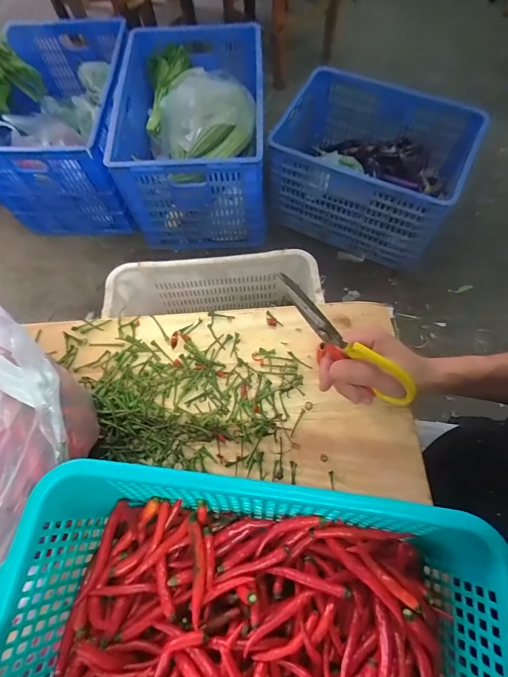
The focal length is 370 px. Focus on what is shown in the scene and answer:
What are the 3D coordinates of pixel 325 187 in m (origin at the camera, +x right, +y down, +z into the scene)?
(0.232, -0.486, 1.184)

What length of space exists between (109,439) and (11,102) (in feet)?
4.728

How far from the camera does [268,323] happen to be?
475 mm

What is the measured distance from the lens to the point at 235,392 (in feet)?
1.454

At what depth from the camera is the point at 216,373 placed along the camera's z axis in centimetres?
45.1

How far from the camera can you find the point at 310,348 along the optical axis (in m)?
0.462

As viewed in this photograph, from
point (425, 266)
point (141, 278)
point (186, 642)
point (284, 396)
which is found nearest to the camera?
point (186, 642)

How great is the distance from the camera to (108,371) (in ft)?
1.503

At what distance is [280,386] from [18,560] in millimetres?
292

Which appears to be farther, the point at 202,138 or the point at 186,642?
the point at 202,138

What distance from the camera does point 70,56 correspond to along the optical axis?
1476mm

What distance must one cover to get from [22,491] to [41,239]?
57.24 inches

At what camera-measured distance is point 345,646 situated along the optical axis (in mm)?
299

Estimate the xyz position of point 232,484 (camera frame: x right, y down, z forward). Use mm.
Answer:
(-18, 120, 302)

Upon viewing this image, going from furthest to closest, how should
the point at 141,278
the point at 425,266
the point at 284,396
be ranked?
the point at 425,266 > the point at 141,278 > the point at 284,396

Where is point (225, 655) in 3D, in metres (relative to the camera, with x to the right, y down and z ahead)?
(-0.022, 0.249, 0.288)

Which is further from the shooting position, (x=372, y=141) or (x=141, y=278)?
(x=372, y=141)

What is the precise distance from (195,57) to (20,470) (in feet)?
5.364

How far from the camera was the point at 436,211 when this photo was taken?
41.38 inches

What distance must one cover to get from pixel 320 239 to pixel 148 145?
771 mm

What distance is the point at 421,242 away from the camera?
3.901 feet

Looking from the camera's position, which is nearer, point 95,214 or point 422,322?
point 422,322

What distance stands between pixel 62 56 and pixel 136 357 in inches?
65.51
